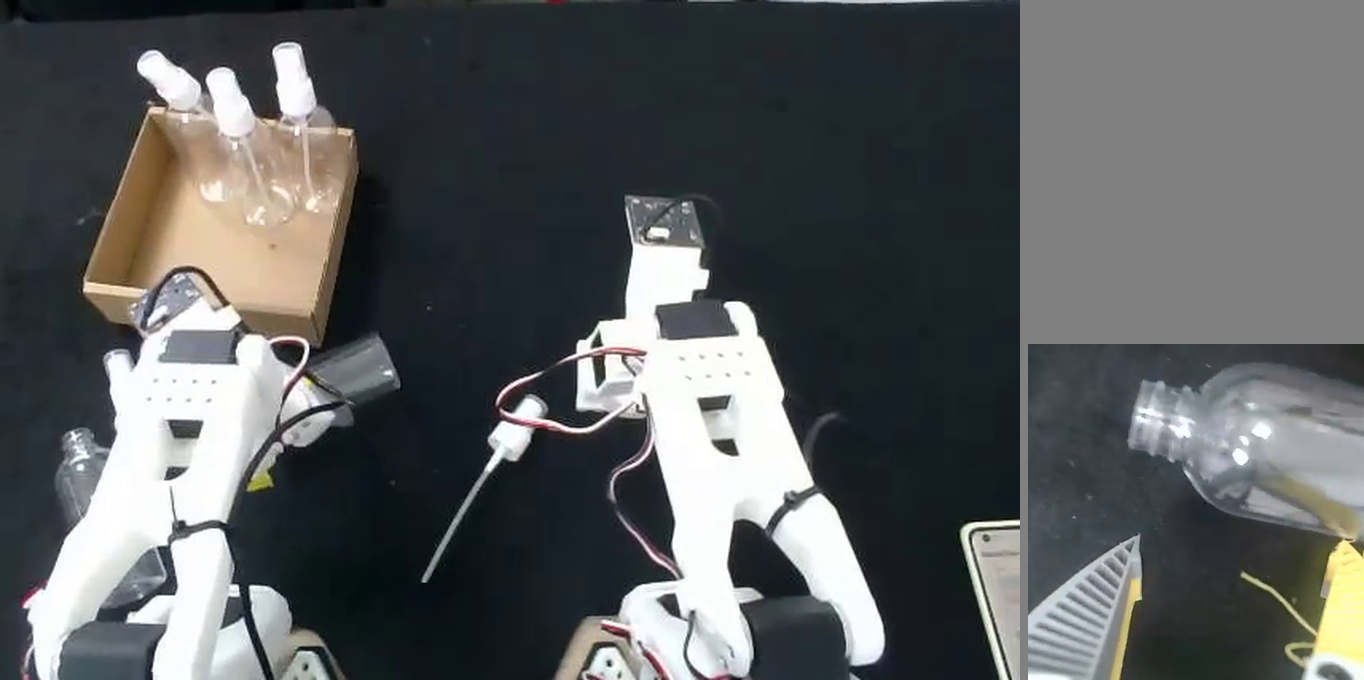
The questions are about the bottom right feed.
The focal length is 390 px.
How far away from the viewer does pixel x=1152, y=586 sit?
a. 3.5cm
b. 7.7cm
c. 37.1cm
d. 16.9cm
d
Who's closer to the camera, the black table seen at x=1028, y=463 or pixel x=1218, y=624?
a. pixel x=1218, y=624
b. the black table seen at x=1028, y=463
b
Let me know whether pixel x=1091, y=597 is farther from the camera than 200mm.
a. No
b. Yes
a
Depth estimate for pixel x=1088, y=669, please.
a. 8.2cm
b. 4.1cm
a
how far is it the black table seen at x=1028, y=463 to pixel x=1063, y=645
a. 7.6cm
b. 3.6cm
a
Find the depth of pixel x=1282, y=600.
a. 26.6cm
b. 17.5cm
b
